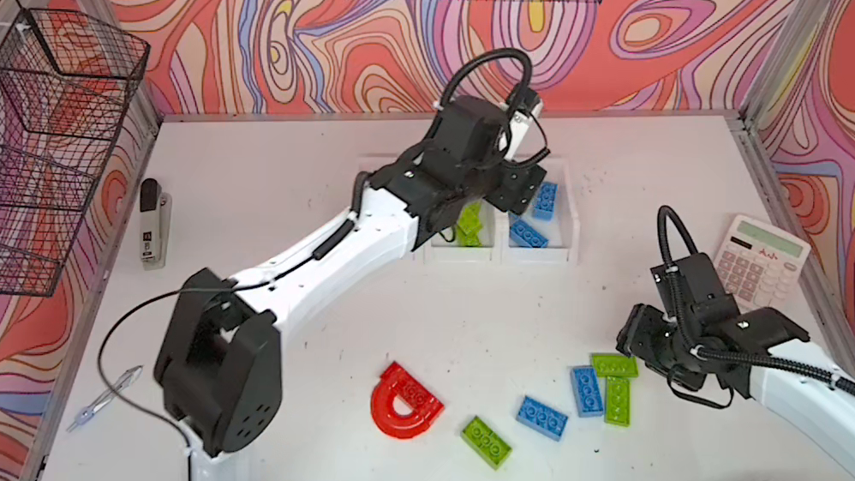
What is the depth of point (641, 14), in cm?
112.5
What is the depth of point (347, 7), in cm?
111.2
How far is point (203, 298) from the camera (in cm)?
48.9
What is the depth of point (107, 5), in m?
1.062
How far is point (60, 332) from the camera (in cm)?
97.3
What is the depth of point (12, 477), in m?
0.844
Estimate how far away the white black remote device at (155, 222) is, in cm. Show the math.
Real size ~ 16.1 cm
Endpoints: (155, 176), (155, 269)
Apparent size = 269 - 176 = 93 px
Focal length ~ 630 px
Distance from the camera = focal length * real size / apparent size = 630 * 16.1 / 93 = 109.1 cm
